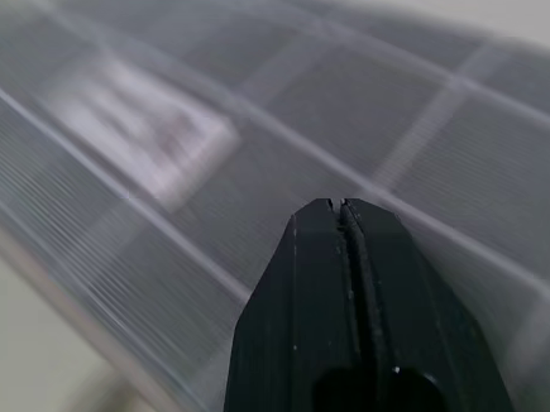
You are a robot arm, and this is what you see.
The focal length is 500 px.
(1) Give an estimate of the distance between the surface at <463, 262> and the surface at <39, 224>.
A. 4.0 centimeters B. 9.3 centimeters C. 6.1 centimeters
Solution: B.
(2) What's the z-distance of the surface at <463, 262> from the camera?
A. 20.3 centimeters B. 9.4 centimeters
Solution: B.
(3) 8 centimeters — is the surface at <548, 140> closer than that to the camera?
A. No B. Yes
Solution: A.
(4) Please compare the surface at <293, 269> and the surface at <130, 177> and say which is nearer to the camera.
A. the surface at <130, 177> B. the surface at <293, 269>
Solution: B.
(5) What's the distance from my viewpoint to the surface at <304, 90>?
A. 13.2 centimeters B. 6.9 centimeters
Solution: A.
